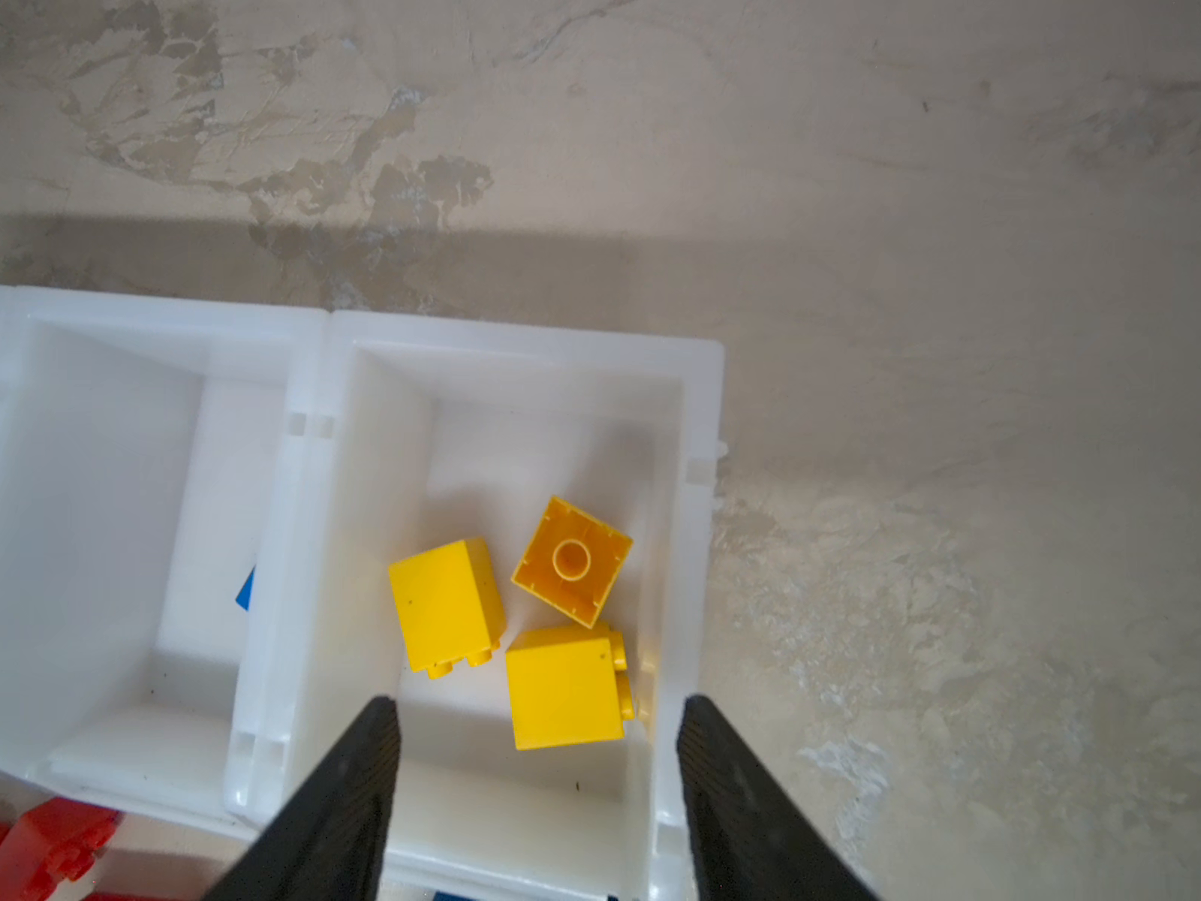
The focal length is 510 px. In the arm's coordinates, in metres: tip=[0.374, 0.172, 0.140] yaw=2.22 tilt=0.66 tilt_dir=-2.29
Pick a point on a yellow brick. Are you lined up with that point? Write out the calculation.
Yellow brick: at (575, 555)
Where the gripper would land if lowered vertically: (574, 639)
Offset right in the image ~ 0.001 m
Offset up in the image ~ 0.028 m
Image right, in the arm's axes = (cos(yaw), sin(yaw)) = (cos(2.22), sin(2.22)) = (-0.605, 0.797)
Image up, in the arm's axes = (-sin(yaw), cos(yaw)) = (-0.797, -0.605)
Move = offset right * image right + offset up * image up = 0.001 * (-0.605, 0.797) + 0.028 * (-0.797, -0.605) = (-0.023, -0.016) m
Goal = tip + move = (0.374, 0.172) + (-0.023, -0.016) = (0.351, 0.156) m
Distance to move = sqrt((-0.023)**2 + (-0.016)**2) = 0.028 m
Lined up (within 0.02 m)? 0.028 >= 0.02, so no
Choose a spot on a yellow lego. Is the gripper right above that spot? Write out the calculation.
Yellow lego: at (445, 589)
Where the gripper would land if lowered vertically: (574, 639)
Offset right in the image ~ -0.048 m
Offset up in the image ~ 0.016 m
Image right, in the arm's axes = (cos(yaw), sin(yaw)) = (cos(2.22), sin(2.22)) = (-0.605, 0.797)
Image up, in the arm's axes = (-sin(yaw), cos(yaw)) = (-0.797, -0.605)
Move = offset right * image right + offset up * image up = -0.048 * (-0.605, 0.797) + 0.016 * (-0.797, -0.605) = (0.016, -0.048) m
Goal = tip + move = (0.374, 0.172) + (0.016, -0.048) = (0.390, 0.124) m
Distance to move = sqrt(0.016**2 + (-0.048)**2) = 0.051 m
Lined up (within 0.02 m)? 0.051 >= 0.02, so no
